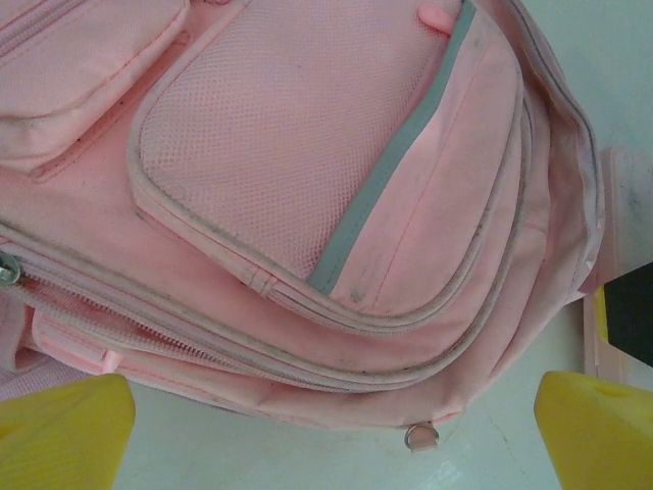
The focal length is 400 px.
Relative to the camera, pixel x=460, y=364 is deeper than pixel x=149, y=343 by thirty-five millimetres.
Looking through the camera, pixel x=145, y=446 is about one hundred ninety-five millimetres away.
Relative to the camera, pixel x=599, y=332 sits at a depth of two hundred forty-three millimetres.
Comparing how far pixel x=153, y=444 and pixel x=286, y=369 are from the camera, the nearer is pixel x=286, y=369.
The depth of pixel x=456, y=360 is one hundred seventy-two millimetres.
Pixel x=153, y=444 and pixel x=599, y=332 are two hundred sixty-one millimetres apart.
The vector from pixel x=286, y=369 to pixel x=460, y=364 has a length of seventy-eight millimetres.
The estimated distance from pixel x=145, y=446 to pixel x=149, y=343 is ninety-four millimetres.
